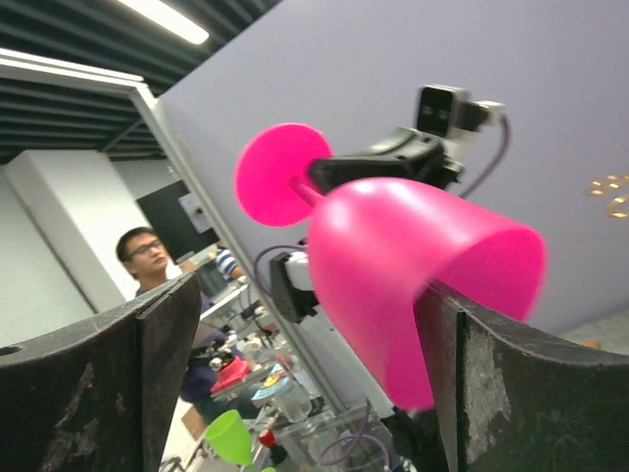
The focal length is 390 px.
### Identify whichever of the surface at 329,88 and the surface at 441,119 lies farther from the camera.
The surface at 329,88.

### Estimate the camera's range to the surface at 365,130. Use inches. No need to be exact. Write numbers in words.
Thirty-one inches.

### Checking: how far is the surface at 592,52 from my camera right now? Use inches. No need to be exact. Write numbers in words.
Twenty-six inches.

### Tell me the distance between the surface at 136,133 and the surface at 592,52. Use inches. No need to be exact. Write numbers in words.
One hundred seventy-seven inches.

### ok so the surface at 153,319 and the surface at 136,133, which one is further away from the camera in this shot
The surface at 136,133.

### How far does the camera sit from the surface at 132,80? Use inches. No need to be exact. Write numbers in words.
Thirty-three inches.

